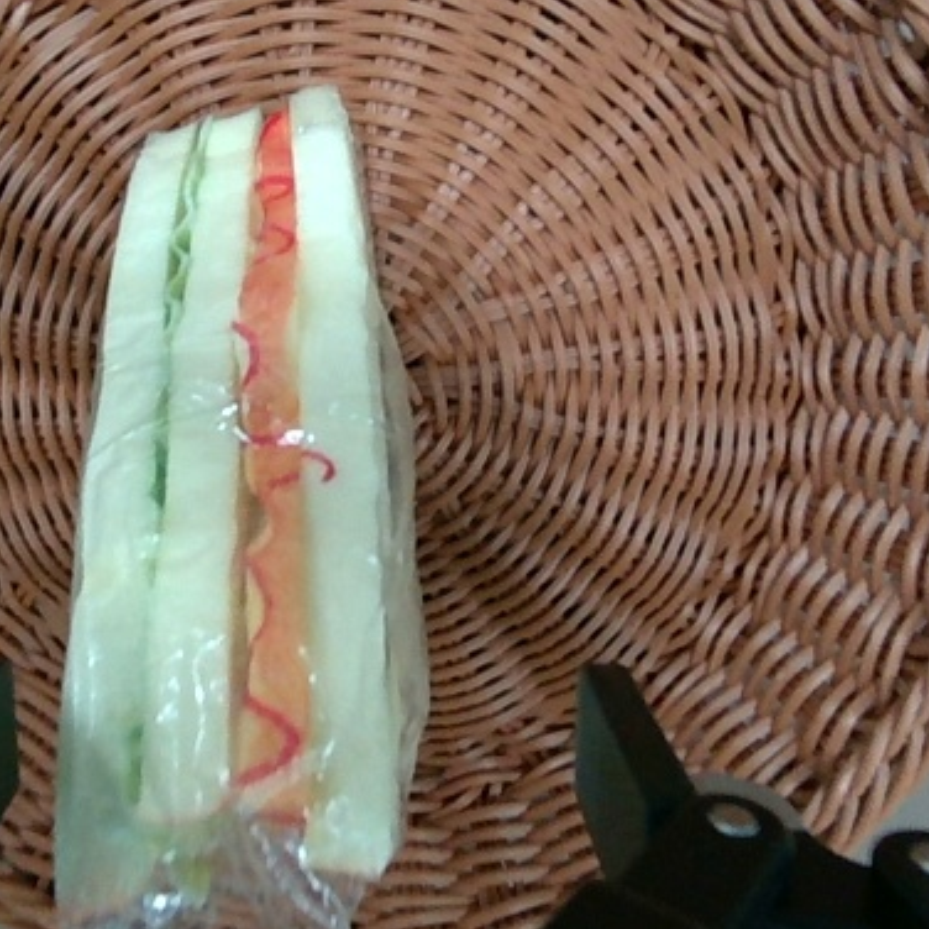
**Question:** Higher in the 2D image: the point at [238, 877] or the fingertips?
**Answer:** In the 2D image, the fingertips appear higher than the point at [238, 877].

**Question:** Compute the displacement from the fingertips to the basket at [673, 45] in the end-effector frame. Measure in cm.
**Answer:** In the end effector's own frame, reaching the basket takes a move of 7.9 cm to the right, 11.6 cm up and 6.9 cm forward.

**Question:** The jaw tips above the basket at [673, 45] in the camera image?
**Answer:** No.

